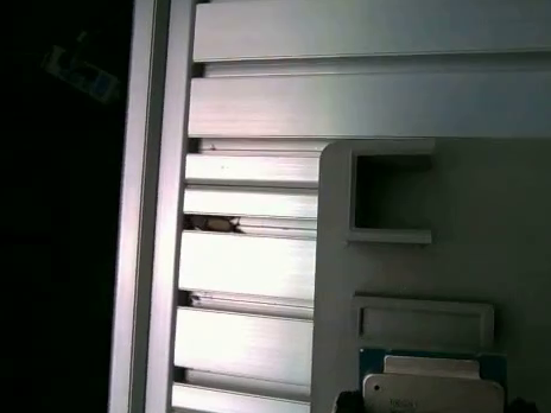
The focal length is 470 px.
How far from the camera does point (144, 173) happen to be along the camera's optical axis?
0.633 ft

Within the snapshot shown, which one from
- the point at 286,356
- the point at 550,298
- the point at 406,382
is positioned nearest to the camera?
the point at 406,382

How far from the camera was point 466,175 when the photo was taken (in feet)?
0.55

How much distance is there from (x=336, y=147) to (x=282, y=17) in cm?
6.1

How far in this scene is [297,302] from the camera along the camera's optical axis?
0.591 ft

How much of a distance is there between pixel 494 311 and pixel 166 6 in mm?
175

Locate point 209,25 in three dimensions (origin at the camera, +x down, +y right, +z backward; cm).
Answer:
(-7.5, -2.8, -20.0)

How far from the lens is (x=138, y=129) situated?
196 millimetres

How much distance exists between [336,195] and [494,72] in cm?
7.2

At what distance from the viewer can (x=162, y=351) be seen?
185 millimetres

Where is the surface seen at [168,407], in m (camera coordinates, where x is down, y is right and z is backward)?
(0.081, -0.043, -0.184)

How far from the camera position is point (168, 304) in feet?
0.61

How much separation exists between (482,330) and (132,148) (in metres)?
0.15

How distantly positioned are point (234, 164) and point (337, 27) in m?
0.07

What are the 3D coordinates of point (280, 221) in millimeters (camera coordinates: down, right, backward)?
(6, 2, -185)

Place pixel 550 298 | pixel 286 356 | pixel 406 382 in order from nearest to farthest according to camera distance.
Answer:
pixel 406 382 < pixel 550 298 < pixel 286 356

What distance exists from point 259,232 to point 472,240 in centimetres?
7.8

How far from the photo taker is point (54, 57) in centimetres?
102.9

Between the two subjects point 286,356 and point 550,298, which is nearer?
point 550,298

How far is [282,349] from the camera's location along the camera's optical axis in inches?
7.06

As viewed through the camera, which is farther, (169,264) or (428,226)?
(169,264)

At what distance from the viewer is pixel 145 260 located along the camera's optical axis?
0.624 feet
